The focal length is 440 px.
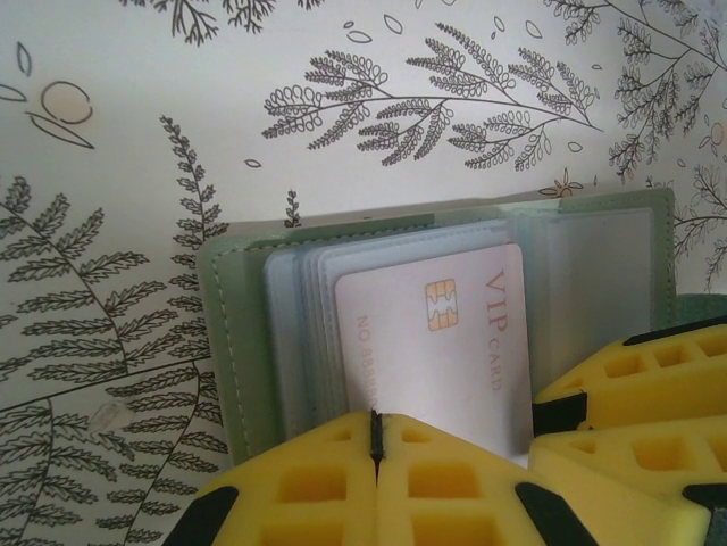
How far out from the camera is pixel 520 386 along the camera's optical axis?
119 mm

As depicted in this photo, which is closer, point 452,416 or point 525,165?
point 452,416

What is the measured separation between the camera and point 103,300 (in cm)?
8.2

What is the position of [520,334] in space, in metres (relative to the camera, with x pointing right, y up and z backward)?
(0.041, -0.016, -0.118)

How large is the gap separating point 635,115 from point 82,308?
173 mm

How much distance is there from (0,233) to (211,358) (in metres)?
0.042

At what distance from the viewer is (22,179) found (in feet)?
0.246

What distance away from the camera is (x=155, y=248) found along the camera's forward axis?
0.086 metres

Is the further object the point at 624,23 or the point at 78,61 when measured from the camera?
the point at 624,23

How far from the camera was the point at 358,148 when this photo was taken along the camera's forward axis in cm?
10.4

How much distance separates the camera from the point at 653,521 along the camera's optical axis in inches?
3.15

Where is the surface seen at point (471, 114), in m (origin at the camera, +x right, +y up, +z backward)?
(0.028, 0.043, -0.119)

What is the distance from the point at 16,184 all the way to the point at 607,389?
0.451 ft

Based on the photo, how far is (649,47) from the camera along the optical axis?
15.2cm

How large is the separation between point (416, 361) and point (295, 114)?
0.201ft

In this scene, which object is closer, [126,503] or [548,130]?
[126,503]

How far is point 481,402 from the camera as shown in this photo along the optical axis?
0.112 metres
